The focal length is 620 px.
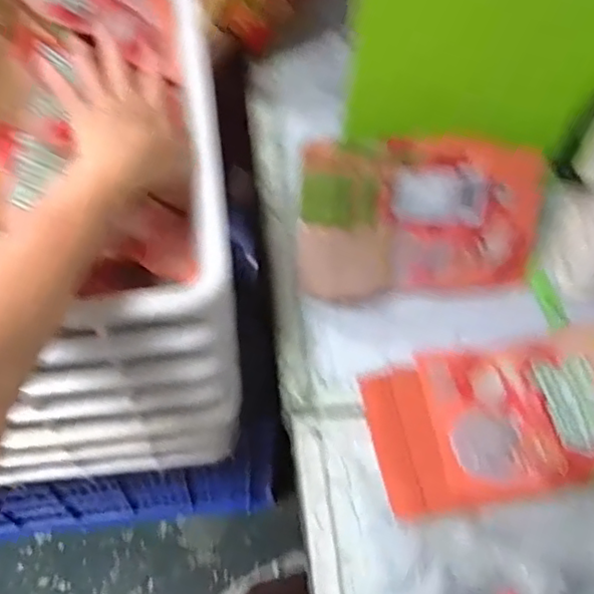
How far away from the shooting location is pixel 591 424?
0.640 meters

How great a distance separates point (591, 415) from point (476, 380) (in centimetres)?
11.1

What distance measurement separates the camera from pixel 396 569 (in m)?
0.581

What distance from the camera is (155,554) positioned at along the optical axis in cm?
117.8

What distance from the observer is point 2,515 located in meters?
1.098

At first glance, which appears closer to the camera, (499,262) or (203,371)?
(203,371)

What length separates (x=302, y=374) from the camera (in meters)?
0.695

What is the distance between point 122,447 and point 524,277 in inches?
20.77

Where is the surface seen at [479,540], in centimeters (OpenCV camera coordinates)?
(16.8, 23.1, 59.2)

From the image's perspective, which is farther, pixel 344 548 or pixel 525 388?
pixel 525 388

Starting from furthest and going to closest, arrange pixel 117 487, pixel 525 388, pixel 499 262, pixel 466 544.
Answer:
1. pixel 117 487
2. pixel 499 262
3. pixel 525 388
4. pixel 466 544

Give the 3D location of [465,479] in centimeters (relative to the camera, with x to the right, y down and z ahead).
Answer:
(15.7, 17.6, 60.3)

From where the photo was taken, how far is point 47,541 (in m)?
1.159

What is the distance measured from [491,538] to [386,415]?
14.8cm

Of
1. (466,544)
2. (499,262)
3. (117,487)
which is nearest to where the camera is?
(466,544)

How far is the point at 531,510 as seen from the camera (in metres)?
0.609

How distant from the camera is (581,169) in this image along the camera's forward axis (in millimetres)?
693

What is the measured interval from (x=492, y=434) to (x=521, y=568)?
123 millimetres

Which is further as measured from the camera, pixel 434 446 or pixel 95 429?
pixel 95 429

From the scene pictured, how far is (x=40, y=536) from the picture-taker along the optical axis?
1158 mm

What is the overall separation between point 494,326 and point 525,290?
0.076m

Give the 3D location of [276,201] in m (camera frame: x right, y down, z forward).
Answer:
(-0.031, -0.123, 0.844)
